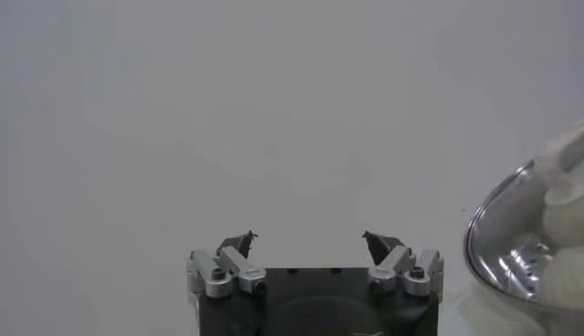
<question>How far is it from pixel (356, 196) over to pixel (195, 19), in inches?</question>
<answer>18.8 in</answer>
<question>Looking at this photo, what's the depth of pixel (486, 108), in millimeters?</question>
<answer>591 mm</answer>
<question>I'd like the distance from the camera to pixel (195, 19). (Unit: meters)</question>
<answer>0.595 m</answer>
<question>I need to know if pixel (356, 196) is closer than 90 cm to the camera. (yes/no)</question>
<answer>Yes</answer>
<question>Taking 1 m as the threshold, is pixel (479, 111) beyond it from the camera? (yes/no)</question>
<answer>No</answer>
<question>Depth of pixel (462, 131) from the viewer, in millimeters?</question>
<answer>595 mm</answer>
